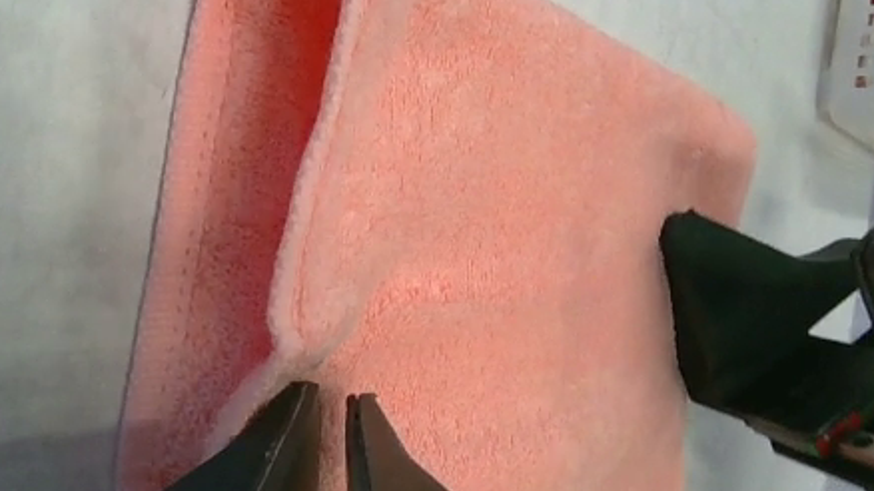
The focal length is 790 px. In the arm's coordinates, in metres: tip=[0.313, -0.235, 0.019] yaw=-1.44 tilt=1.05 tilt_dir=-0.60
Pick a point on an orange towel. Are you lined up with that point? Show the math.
Orange towel: pixel (426, 176)
Spot straight below the gripper: (314, 403)
Error right in the picture ≈ 0.033 m
Error up in the picture ≈ 0.043 m
Picture right, in the arm's axes = (cos(yaw), sin(yaw)) = (cos(-1.44), sin(-1.44)) = (0.130, -0.991)
Picture up, in the arm's axes = (-sin(yaw), cos(yaw)) = (0.991, 0.130)
Move = error right × picture right + error up × picture up = 0.033 × (0.130, -0.991) + 0.043 × (0.991, 0.130) = (0.047, -0.027) m
Target = tip + move = (0.313, -0.235) + (0.047, -0.027) = (0.360, -0.262) m
Distance to move = √(0.047² + (-0.027)²) = 0.054 m
Lined up (within 0.02 m)? 0.054 ≥ 0.02, so no
